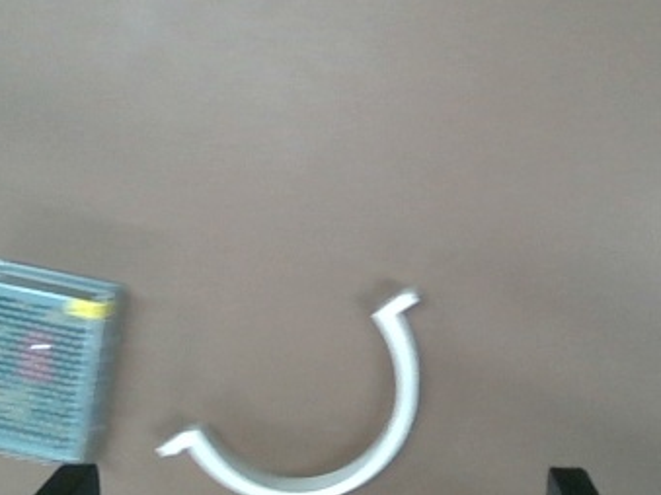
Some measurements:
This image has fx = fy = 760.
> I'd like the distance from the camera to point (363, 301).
About 50.9 centimetres from the camera.
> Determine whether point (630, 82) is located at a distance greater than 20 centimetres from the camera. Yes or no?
Yes.
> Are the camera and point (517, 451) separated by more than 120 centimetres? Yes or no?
No.
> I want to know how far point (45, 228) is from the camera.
It's about 52.8 centimetres away.
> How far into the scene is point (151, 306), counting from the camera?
It's roughly 52.7 centimetres from the lens.
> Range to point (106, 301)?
Approximately 50.5 centimetres.
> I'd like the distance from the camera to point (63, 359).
About 50.1 centimetres.
